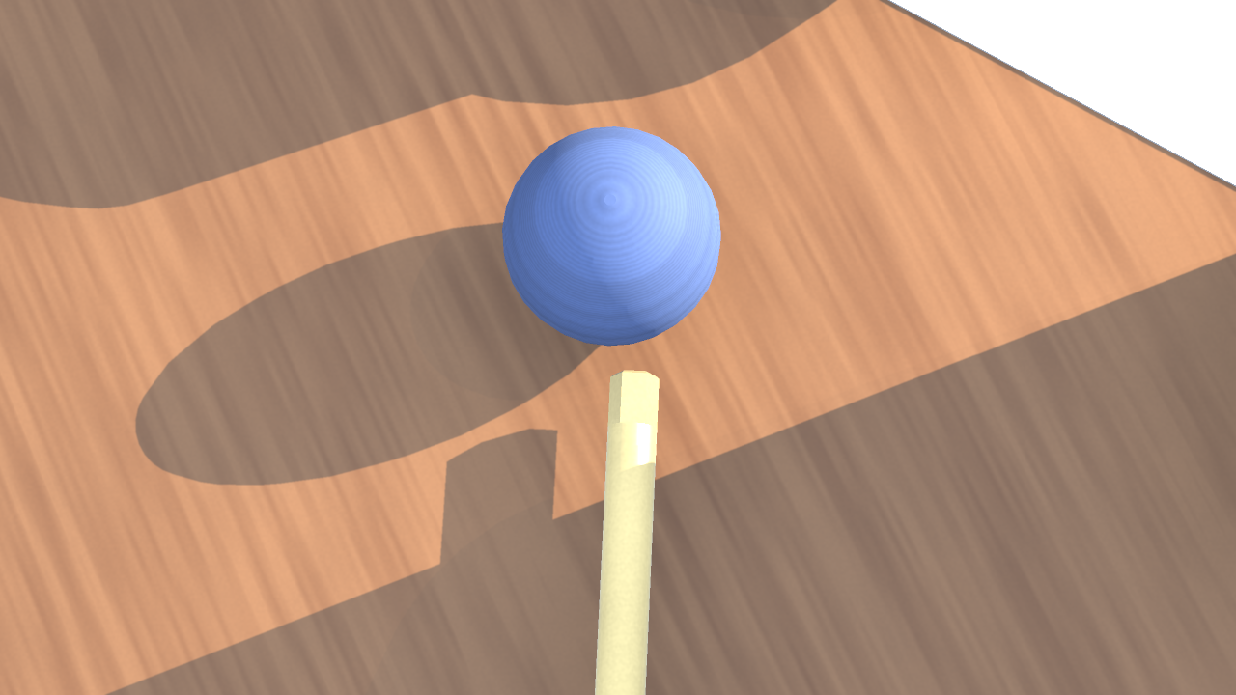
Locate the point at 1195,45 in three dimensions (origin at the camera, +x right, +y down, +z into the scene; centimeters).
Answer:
(11.2, -5.8, 51.5)

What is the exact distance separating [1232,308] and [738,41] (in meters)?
0.107

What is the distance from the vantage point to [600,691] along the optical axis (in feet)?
1.530

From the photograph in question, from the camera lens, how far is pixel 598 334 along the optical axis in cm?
47.6

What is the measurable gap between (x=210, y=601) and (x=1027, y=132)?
0.178 metres

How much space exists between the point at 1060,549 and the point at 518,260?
0.113 meters

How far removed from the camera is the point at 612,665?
46.6 cm

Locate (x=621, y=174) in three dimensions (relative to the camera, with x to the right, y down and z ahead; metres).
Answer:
(0.001, -0.030, 0.468)

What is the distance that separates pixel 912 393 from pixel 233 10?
0.152 metres

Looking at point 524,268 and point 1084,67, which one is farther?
point 1084,67

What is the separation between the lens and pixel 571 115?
0.513 m

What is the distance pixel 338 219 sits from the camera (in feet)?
1.665

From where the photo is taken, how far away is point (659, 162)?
0.472m

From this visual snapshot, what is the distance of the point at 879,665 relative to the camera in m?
0.482

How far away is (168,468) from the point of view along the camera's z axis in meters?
0.494

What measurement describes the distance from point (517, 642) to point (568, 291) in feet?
0.216

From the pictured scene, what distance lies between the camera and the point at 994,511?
49.0 centimetres

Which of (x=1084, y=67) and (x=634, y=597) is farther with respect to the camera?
(x=1084, y=67)

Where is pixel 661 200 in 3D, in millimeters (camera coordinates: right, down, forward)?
(8, -26, 468)

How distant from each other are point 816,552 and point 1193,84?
118 millimetres
